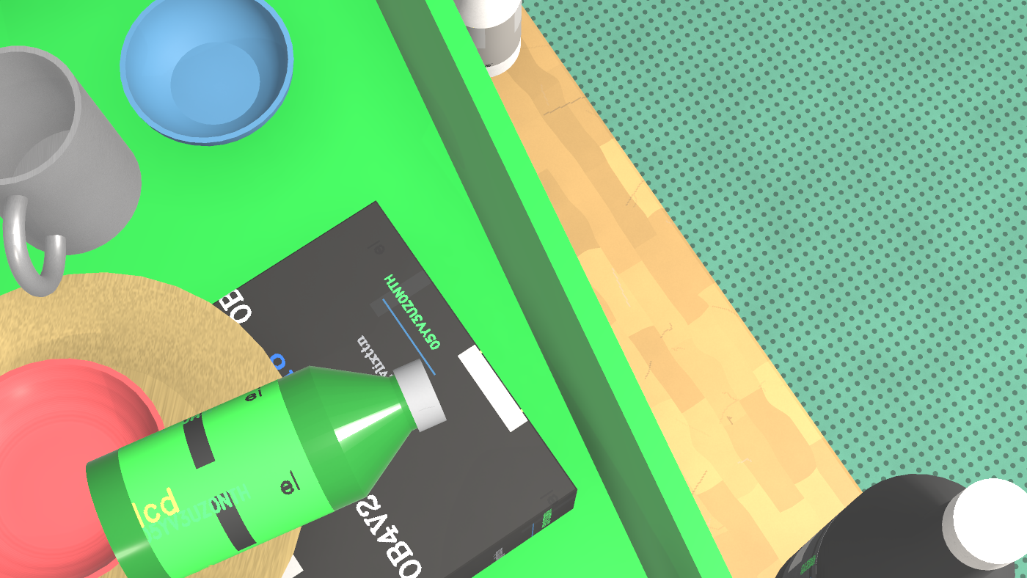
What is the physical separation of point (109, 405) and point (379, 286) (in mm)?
145

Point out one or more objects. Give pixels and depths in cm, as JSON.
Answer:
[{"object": "bottle", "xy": [255, 466], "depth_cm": 75.6}, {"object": "bowl", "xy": [52, 459], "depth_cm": 85.0}]

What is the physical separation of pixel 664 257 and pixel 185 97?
0.277 meters

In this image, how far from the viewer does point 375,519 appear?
86.6cm

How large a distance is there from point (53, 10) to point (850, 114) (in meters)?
0.950

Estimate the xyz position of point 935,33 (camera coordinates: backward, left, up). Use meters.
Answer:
(-1.776, -0.419, 0.254)

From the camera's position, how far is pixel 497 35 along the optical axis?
94.7 centimetres

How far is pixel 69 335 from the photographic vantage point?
864 millimetres

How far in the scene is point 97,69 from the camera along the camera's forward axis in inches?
39.17

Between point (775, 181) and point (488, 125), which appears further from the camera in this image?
point (775, 181)

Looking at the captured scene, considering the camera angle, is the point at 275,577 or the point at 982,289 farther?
the point at 982,289

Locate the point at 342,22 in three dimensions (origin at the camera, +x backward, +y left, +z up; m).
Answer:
(-1.004, 0.096, 0.149)

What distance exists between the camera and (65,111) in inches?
34.64

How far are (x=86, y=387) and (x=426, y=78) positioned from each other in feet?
0.780

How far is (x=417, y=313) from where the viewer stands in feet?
2.937

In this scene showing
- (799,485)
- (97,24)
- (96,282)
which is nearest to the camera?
(96,282)

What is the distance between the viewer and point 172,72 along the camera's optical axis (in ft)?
3.249

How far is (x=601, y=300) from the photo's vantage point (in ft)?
3.155
